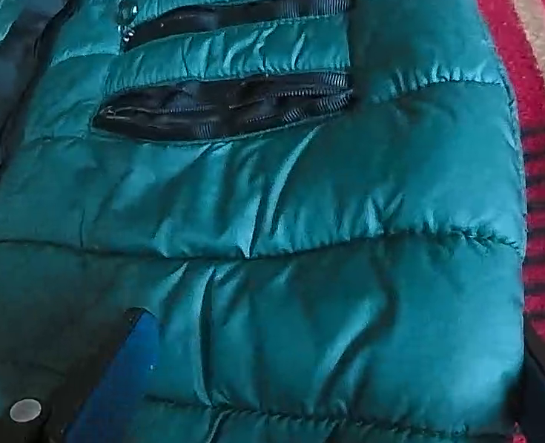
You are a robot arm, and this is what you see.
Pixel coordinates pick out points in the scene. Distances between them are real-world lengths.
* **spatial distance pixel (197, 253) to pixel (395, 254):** 59 mm
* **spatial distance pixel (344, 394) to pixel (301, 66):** 105 mm
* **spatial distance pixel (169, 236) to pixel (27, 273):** 71 mm
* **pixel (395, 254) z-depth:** 104 mm
